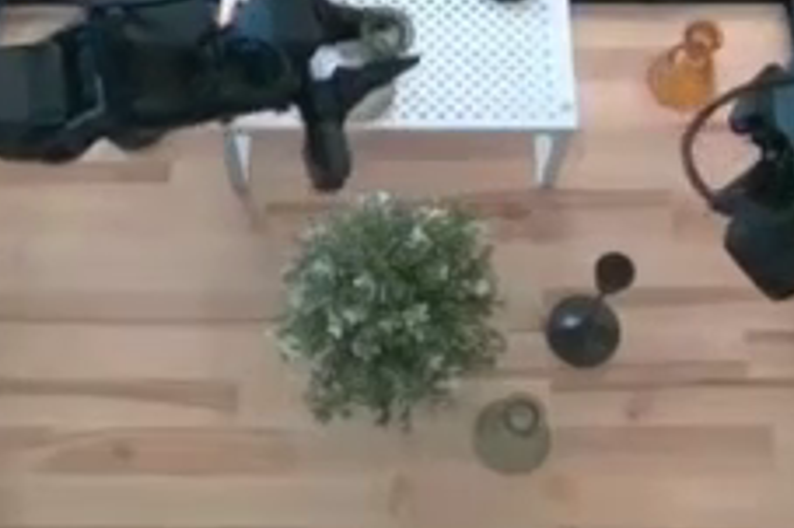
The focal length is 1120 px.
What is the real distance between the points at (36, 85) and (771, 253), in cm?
48.7
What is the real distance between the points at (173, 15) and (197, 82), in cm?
7.8
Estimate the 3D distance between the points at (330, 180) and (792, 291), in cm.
31.5
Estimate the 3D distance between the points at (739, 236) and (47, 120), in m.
0.453
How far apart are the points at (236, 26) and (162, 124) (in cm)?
8.1
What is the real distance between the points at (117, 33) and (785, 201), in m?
0.465
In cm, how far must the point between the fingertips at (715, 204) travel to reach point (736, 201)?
3.8
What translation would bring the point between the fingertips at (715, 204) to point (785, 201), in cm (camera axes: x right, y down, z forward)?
2.2, -0.7, -8.5
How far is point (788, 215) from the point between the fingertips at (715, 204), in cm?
10.5
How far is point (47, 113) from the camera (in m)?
0.701
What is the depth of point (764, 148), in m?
0.734
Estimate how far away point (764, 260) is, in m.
0.730
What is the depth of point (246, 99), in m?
0.746
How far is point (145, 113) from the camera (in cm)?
72.5
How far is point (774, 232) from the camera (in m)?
0.735
